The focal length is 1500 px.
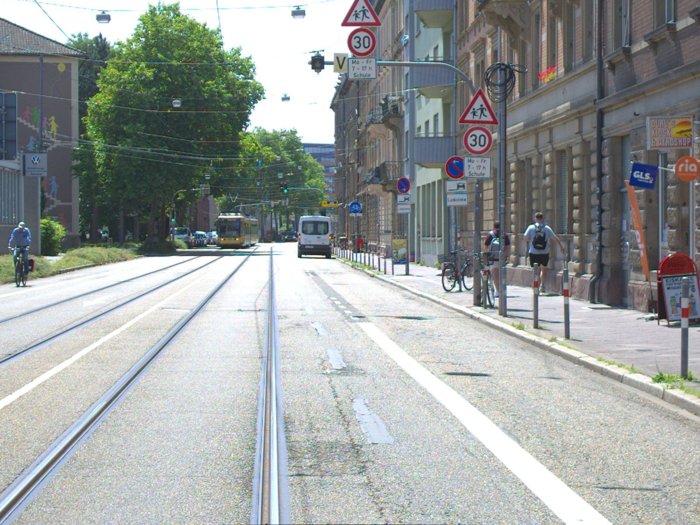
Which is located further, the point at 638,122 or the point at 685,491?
the point at 638,122

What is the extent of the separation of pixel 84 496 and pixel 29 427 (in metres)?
2.86

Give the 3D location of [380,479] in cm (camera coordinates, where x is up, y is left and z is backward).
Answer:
(-130, -19, -910)

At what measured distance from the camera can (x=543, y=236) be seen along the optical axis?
34.6 metres

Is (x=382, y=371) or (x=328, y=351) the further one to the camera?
(x=328, y=351)

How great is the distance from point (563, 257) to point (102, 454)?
1046 inches

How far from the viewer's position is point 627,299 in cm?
2971

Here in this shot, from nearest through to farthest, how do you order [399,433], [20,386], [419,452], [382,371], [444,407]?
[419,452] < [399,433] < [444,407] < [20,386] < [382,371]

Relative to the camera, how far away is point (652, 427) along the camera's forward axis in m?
12.1

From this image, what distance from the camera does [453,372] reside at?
16.3 meters

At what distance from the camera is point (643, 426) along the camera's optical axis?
481 inches

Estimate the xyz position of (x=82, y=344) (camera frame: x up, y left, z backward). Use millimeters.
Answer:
(-1035, 3395, -18979)

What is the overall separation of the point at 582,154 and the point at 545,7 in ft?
20.2

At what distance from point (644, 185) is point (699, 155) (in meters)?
1.15

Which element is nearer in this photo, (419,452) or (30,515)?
(30,515)

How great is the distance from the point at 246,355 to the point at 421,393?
15.0ft

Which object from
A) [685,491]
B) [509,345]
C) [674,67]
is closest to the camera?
[685,491]

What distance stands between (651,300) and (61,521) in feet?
67.9

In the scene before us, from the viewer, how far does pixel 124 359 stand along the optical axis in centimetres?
1708

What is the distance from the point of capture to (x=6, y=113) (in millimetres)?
58363

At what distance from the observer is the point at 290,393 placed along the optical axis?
13.8 metres

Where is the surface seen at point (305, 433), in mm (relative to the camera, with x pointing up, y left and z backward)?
(-1266, 331, -11167)

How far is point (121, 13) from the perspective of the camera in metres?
50.5
